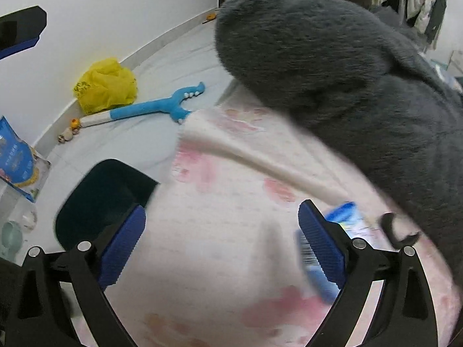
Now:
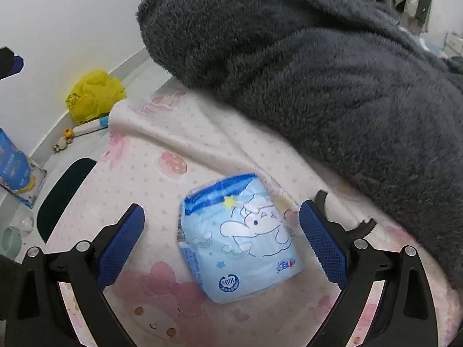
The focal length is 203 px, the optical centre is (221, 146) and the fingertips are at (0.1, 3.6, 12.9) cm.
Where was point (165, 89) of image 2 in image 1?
[235, 101]
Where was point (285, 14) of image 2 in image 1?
[379, 64]
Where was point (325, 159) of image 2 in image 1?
[387, 186]
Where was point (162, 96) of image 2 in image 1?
[236, 110]
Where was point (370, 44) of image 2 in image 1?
[424, 94]
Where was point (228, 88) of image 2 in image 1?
[320, 118]
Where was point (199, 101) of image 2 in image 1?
[287, 125]
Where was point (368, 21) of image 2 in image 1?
[423, 72]
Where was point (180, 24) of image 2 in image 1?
[289, 47]
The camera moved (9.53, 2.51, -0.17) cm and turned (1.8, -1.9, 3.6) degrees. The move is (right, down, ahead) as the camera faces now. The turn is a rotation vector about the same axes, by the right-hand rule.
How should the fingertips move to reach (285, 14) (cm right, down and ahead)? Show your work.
In image 1: (379, 64)
Lens distortion: too large to triangulate
Depth by eye ≈ 13.5 cm
Right of the camera ≈ 5.3 cm
Down from the camera ≈ -10.9 cm
Offset = (right, down, depth) - fingertips = (5.3, -10.9, 13.5) - (0.1, 3.6, 12.9) = (5.2, -14.5, 0.6) cm
Would closing now pinch that exact spot? no
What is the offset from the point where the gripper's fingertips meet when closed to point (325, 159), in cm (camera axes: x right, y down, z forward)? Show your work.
In image 1: (387, 186)
Lens distortion: too large to triangulate
Depth by eye ≈ 14.3 cm
Right of the camera ≈ 8.1 cm
Down from the camera ≈ 1.0 cm
Offset = (right, down, depth) - fingertips = (8.1, 1.0, 14.3) - (0.1, 3.6, 12.9) = (8.0, -2.6, 1.4) cm
Would closing now pinch that exact spot? no
